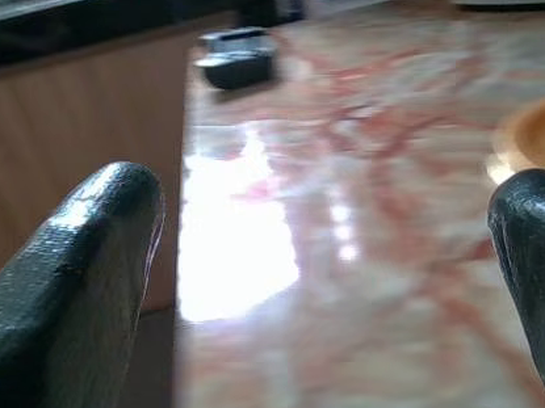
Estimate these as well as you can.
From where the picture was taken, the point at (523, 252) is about 88 mm away.
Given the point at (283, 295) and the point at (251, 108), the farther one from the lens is the point at (251, 108).
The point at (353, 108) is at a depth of 494 mm.
